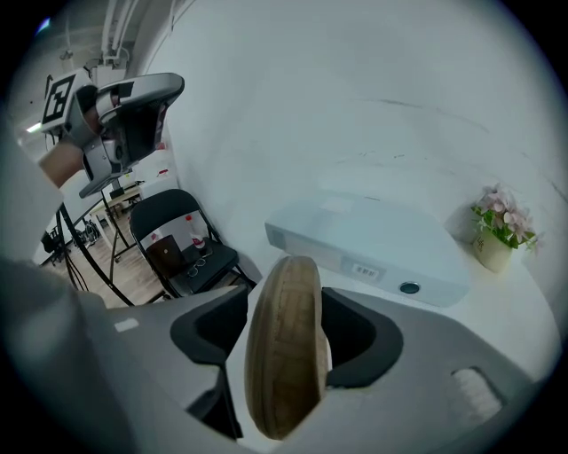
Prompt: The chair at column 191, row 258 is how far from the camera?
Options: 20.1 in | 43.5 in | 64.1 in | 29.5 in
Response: 29.5 in

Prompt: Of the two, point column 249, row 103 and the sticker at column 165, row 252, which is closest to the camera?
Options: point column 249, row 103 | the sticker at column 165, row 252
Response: point column 249, row 103

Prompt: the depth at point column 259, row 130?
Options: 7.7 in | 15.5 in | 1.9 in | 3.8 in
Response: 15.5 in

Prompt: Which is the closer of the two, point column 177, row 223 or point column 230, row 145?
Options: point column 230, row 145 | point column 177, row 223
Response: point column 230, row 145

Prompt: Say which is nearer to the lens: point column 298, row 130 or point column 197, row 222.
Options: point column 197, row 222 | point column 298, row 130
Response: point column 298, row 130

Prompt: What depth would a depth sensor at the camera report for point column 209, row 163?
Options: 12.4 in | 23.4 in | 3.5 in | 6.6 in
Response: 23.4 in

